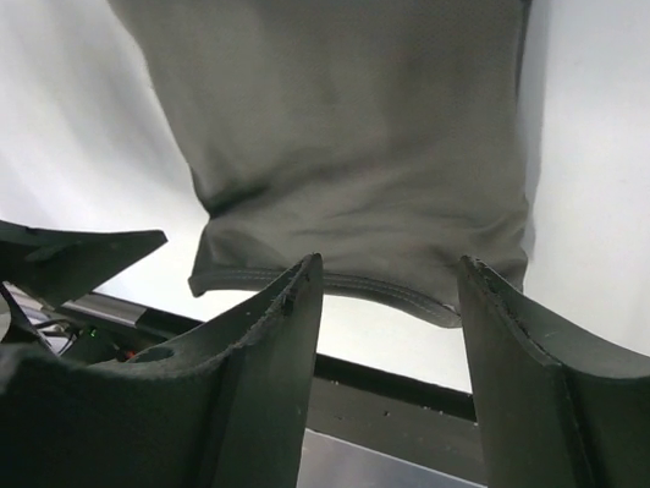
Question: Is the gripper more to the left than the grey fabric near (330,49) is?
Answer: nope

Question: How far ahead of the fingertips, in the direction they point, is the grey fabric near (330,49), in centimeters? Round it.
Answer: The along-axis distance from the fingertips to the grey fabric near (330,49) works out to 7 centimeters.

